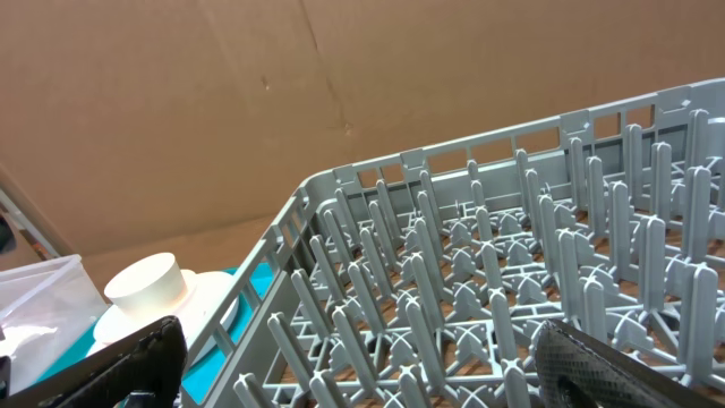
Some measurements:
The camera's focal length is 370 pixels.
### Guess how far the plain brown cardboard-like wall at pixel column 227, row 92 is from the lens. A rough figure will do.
The distance from the camera to the plain brown cardboard-like wall at pixel column 227, row 92 is 609 millimetres.

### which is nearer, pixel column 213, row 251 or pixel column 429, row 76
Out of pixel column 213, row 251 and pixel column 429, row 76, closest to the camera is pixel column 429, row 76.

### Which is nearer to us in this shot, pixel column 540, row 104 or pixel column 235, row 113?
From the camera's viewpoint, the closer of pixel column 540, row 104 and pixel column 235, row 113 is pixel column 540, row 104.

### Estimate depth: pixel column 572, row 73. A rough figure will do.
Pixel column 572, row 73 is at a depth of 499 millimetres.

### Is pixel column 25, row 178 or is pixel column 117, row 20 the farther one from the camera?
Of pixel column 25, row 178 and pixel column 117, row 20, the one farther from the camera is pixel column 25, row 178.

